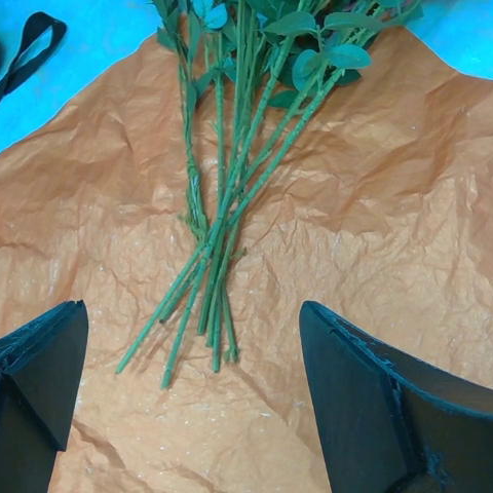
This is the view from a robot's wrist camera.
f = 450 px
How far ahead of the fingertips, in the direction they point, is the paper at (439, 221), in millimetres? 128 millimetres
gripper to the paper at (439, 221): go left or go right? Right
